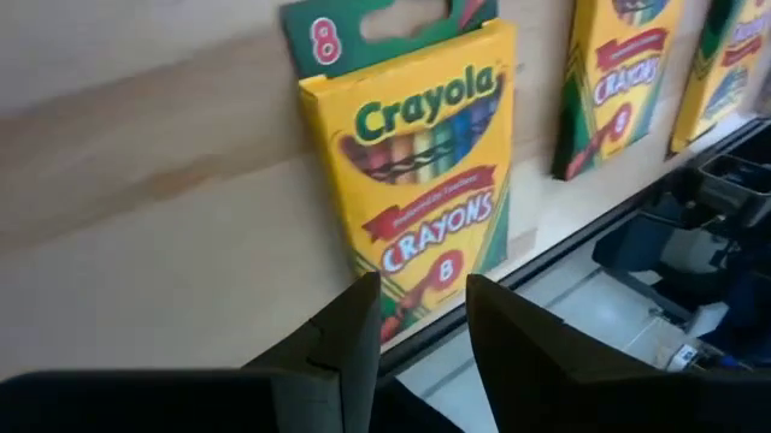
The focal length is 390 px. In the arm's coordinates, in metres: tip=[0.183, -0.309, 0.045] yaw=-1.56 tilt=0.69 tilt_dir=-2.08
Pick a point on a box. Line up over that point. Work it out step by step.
Box: pixel (415, 181)
Where the gripper would land: (378, 244)
Gap right in the picture ≈ 0.015 m
Gap up in the picture ≈ 0.018 m
Picture right, in the arm's axes = (cos(yaw), sin(yaw)) = (cos(-1.56), sin(-1.56)) = (0.011, -1.000)
Picture up, in the arm's axes = (-sin(yaw), cos(yaw)) = (1.000, 0.011)
Move = gap right × picture right + gap up × picture up = 0.015 × (0.011, -1.000) + 0.018 × (1.000, 0.011) = (0.018, -0.015) m
Target = tip + move = (0.183, -0.309) + (0.018, -0.015) = (0.201, -0.324) m
Distance to move = √(0.018² + (-0.015)²) = 0.023 m
Lined up already (within 0.02 m)? 0.023 ≥ 0.02, so no
